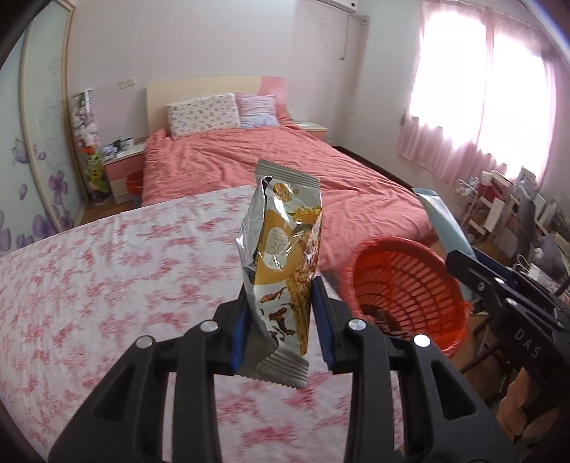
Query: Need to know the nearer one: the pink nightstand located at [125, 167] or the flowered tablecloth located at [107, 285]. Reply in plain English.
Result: Looking at the pink nightstand located at [125, 167] and the flowered tablecloth located at [107, 285], what sits nearer the lens is the flowered tablecloth.
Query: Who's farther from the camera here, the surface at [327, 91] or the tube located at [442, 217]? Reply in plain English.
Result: Given the surface at [327, 91] and the tube located at [442, 217], the farther one from the lens is the surface at [327, 91].
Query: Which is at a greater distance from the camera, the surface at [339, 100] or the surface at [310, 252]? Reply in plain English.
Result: As for the surface at [339, 100] and the surface at [310, 252], the farther away is the surface at [339, 100].
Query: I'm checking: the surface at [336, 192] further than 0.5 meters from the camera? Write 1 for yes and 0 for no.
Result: 1
